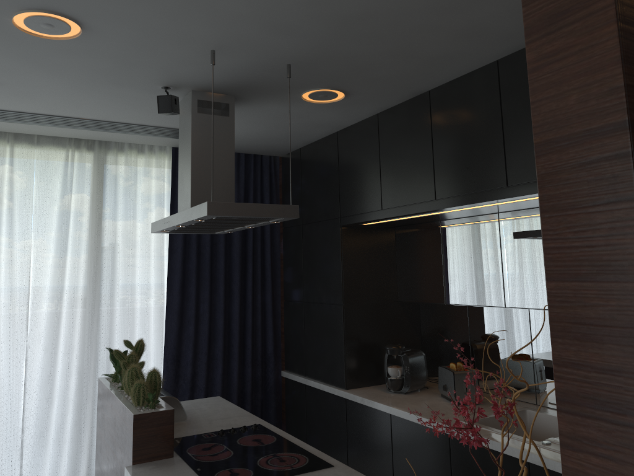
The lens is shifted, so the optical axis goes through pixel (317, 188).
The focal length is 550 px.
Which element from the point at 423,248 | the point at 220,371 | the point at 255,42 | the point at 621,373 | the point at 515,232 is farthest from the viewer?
the point at 220,371

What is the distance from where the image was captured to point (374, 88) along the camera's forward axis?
10.00 feet

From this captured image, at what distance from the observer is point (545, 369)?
311cm

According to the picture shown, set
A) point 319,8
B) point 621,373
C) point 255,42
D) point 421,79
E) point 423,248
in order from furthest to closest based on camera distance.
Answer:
point 423,248 > point 421,79 > point 255,42 > point 319,8 > point 621,373

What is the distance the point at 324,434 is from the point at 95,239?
2.16 meters

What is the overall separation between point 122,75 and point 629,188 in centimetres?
265

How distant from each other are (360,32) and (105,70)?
1280mm

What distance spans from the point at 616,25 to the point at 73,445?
13.9 ft

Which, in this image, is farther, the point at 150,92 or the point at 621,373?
the point at 150,92

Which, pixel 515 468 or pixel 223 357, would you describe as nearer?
pixel 515 468

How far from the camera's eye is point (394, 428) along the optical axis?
10.5 ft

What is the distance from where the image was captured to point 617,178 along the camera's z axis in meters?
0.53

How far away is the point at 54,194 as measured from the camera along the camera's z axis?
3.94 m

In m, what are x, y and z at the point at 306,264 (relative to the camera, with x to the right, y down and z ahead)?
(-0.08, 0.59, 4.24)

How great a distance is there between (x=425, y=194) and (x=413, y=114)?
487mm

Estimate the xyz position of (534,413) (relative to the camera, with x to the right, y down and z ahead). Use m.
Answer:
(1.19, 1.23, 3.00)

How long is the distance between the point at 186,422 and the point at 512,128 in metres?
2.28

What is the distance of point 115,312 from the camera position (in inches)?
159

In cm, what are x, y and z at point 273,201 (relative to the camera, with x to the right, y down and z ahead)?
(-38, 10, 473)

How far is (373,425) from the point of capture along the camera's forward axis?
3.38m

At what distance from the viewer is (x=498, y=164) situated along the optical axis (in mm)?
2623

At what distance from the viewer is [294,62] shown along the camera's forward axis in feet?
8.66

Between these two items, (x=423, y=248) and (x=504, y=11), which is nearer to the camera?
(x=504, y=11)
